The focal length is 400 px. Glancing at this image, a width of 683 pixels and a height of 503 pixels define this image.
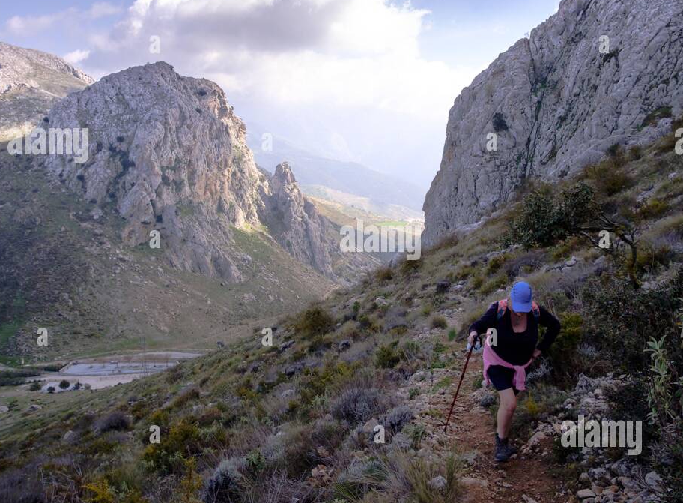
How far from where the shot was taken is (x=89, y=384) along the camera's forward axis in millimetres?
47044

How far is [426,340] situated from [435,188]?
47.4 m

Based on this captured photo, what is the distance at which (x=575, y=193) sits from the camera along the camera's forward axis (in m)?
7.20

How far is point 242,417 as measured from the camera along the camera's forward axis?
29.8ft

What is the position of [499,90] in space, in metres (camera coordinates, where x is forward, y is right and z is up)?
(44.92, 18.05, 17.96)

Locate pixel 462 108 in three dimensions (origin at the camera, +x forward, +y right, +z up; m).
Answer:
(51.96, 15.92, 18.31)

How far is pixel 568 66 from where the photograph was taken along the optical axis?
3860 cm

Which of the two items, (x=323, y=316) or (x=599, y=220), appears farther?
(x=323, y=316)

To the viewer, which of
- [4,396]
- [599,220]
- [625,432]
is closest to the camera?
[625,432]

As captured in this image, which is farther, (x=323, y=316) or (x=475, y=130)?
(x=475, y=130)

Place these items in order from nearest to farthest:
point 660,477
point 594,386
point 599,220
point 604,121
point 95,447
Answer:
point 660,477, point 594,386, point 599,220, point 95,447, point 604,121

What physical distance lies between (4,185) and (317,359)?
9108 centimetres

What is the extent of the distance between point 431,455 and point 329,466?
1.44 metres

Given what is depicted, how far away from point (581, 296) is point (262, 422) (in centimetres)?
648

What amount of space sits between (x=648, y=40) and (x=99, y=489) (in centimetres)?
4074

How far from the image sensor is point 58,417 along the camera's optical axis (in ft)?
77.1

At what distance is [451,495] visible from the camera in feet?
11.1

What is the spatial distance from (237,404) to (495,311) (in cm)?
802

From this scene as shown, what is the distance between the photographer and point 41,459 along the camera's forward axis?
10662 millimetres

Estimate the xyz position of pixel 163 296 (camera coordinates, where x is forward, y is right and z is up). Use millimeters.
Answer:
(76639, -31742, -8502)

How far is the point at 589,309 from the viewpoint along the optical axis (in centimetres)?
501

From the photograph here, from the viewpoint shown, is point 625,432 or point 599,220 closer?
point 625,432

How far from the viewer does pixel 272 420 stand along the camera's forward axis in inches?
310
